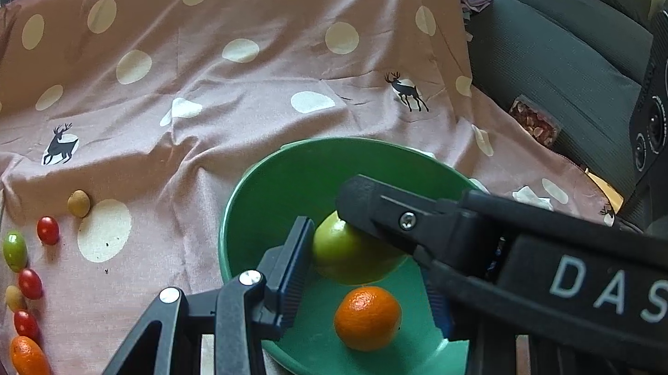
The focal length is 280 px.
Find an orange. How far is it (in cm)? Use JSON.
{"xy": [367, 317], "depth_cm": 15.0}
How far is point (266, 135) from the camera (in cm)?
29.9
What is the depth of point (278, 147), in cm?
30.4
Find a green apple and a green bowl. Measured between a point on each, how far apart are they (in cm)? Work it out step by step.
Green apple: at (350, 253), depth ≈ 10.0 cm
Green bowl: at (257, 202), depth ≈ 18.4 cm
Gap in the image plane ≈ 7.1 cm
Depth gap = 18.4 − 10.0 = 8.4 cm
Total distance = √(gap in the image plane² + depth gap²) = √(7.1² + 8.4²) = 11.0 cm
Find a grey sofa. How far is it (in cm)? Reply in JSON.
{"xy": [576, 73], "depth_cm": 54.1}
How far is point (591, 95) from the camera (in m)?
0.508
